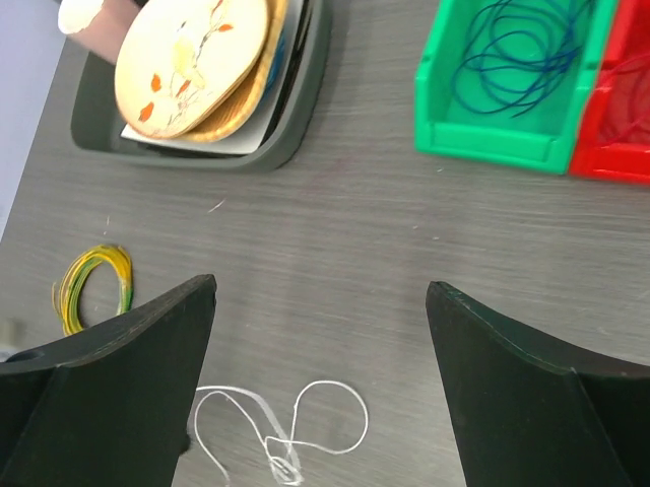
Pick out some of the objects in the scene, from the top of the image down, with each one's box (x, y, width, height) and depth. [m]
blue cord: [452, 0, 143, 118], 0.343 m
green plastic bin: [414, 0, 204, 173], 0.292 m
red plastic bin: [569, 0, 81, 185], 0.305 m
oval wooden box: [115, 0, 154, 138], 0.434 m
gray plastic bin: [71, 0, 261, 172], 0.542 m
red cord: [597, 53, 53, 93], 0.310 m
yellow green wire coil: [52, 246, 81, 90], 0.521 m
white string: [193, 380, 177, 107], 0.367 m

